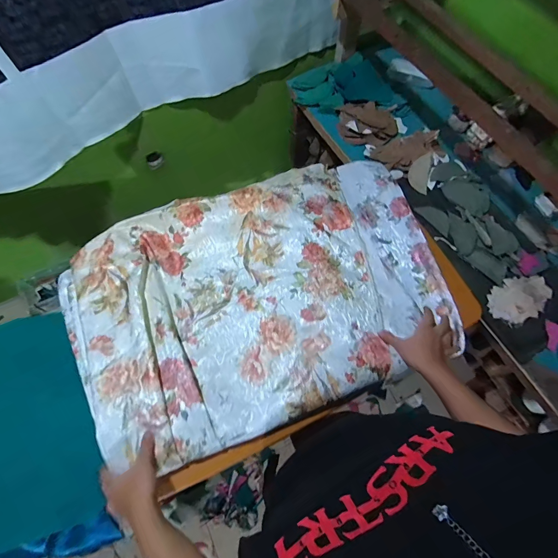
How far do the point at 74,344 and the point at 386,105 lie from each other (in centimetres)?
103.1

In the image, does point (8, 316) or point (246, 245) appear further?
point (8, 316)

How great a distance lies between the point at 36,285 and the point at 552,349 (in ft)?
5.871

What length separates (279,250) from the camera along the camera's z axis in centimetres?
64.7

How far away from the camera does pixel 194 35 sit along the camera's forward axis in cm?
88.2

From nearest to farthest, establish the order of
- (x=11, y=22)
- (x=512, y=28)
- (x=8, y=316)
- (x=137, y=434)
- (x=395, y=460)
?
(x=395, y=460) < (x=137, y=434) < (x=11, y=22) < (x=512, y=28) < (x=8, y=316)

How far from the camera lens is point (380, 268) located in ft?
2.137

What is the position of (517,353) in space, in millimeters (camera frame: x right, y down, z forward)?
(527, 166, 715)

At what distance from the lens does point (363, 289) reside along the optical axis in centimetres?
63.4

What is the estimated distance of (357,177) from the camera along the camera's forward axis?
786mm

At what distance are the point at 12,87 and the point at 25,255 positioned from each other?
0.675 meters

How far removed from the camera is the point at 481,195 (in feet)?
2.840

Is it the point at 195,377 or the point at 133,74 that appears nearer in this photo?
the point at 195,377

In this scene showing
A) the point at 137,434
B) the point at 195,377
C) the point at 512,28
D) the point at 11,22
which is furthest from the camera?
the point at 512,28

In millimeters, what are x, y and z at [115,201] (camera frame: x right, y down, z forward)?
(-589, -280, 1163)

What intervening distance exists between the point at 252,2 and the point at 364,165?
0.552m

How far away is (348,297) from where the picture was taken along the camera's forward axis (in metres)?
0.611

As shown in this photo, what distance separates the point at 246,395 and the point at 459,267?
584 millimetres

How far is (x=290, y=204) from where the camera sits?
677 millimetres

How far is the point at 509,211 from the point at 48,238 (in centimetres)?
162.3

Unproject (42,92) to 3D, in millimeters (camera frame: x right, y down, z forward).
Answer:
(-551, -434, 753)

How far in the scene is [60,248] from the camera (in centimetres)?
128.1

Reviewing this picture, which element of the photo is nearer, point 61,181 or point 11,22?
point 11,22
